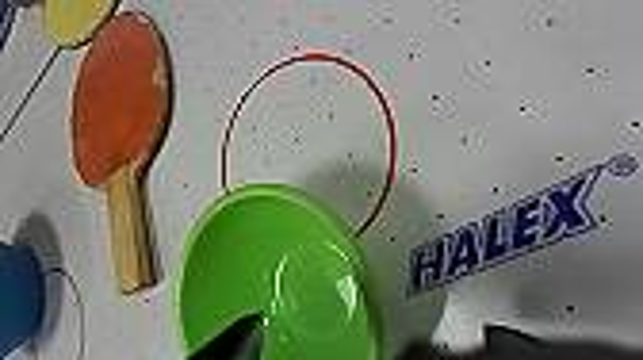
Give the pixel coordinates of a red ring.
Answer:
(308, 143)

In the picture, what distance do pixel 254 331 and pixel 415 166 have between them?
10.7cm

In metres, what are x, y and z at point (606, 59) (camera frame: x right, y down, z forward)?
(0.108, -0.045, 0.130)

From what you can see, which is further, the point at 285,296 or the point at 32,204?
the point at 32,204

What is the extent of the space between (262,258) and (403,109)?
111 millimetres

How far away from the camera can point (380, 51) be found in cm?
18.2

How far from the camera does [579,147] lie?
133mm

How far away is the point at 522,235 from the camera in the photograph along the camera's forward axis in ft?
0.463

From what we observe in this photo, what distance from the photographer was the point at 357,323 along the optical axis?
0.170 metres

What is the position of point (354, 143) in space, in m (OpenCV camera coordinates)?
(0.018, -0.020, 0.187)

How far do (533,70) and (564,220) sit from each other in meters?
0.062

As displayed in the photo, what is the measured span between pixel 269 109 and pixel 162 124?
0.113 meters

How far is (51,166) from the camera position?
407 millimetres

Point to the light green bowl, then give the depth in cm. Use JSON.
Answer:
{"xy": [277, 281], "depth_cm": 19.7}

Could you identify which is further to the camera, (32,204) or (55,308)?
(32,204)

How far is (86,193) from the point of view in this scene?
0.354 metres

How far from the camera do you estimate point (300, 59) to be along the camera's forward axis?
212mm

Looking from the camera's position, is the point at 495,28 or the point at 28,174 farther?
the point at 28,174

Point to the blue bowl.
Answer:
(13, 296)

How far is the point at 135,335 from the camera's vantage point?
0.289 metres
